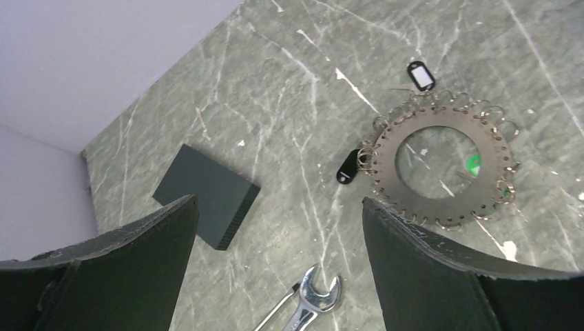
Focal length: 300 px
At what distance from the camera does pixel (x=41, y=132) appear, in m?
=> 0.591 m
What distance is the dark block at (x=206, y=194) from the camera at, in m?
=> 0.428 m
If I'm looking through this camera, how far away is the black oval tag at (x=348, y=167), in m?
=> 0.370 m
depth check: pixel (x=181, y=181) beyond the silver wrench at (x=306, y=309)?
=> Yes
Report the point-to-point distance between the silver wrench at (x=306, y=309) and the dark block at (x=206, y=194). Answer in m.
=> 0.207 m
